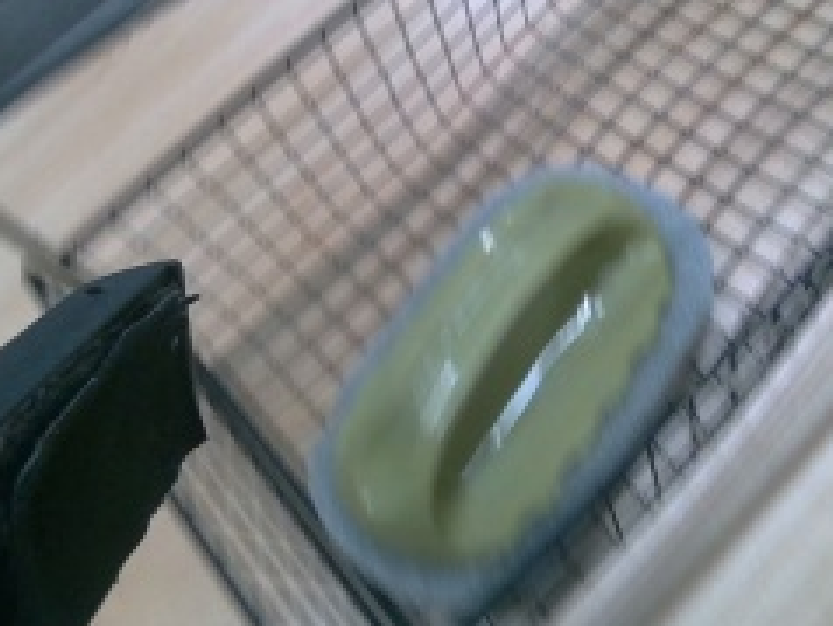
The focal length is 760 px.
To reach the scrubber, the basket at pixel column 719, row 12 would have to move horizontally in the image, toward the left.
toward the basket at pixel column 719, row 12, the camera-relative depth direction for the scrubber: farther
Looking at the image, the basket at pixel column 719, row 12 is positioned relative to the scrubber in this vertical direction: up.
